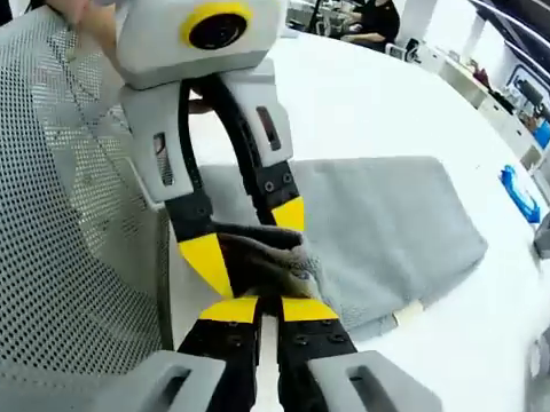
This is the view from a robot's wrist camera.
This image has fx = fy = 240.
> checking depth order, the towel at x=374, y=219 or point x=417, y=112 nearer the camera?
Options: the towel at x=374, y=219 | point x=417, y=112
the towel at x=374, y=219
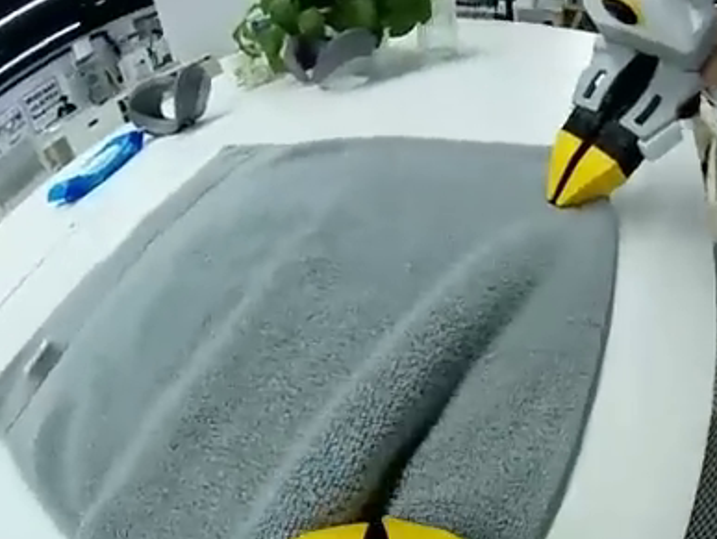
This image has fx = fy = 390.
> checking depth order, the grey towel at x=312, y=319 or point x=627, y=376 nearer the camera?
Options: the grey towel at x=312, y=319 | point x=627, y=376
point x=627, y=376
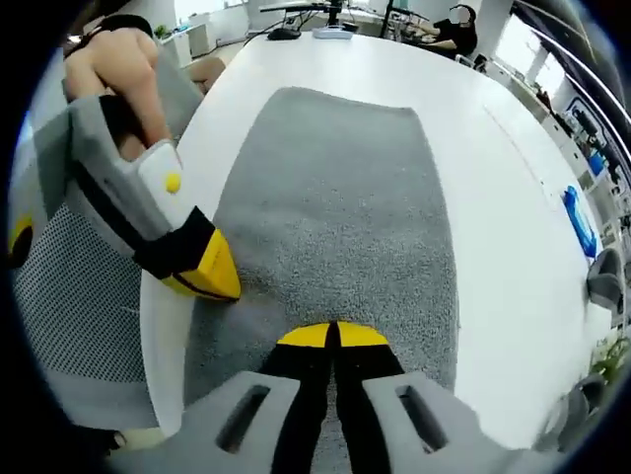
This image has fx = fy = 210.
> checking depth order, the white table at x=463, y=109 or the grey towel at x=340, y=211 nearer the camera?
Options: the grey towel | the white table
the grey towel
